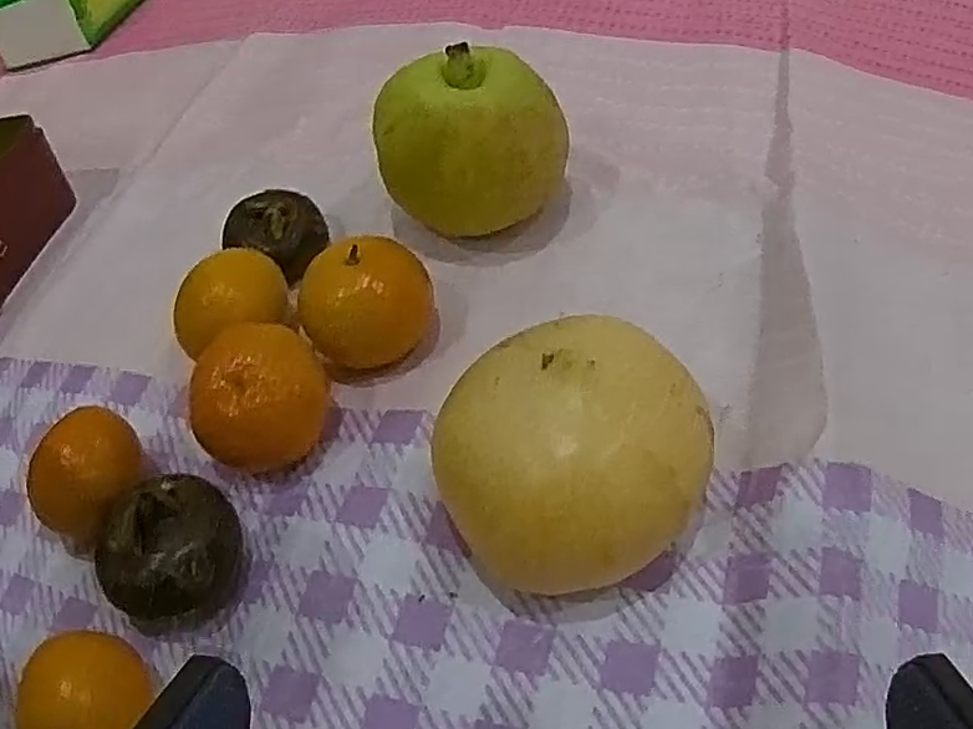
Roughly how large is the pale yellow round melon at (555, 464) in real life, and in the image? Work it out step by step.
Physical size ≈ 6.3 cm
Edges: (455, 526), (693, 381)
Size in the image = √((693 − 455)² + (526 − 381)²) = 279 px
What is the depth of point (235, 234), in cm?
24.3
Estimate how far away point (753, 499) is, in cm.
19.5
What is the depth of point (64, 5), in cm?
37.0
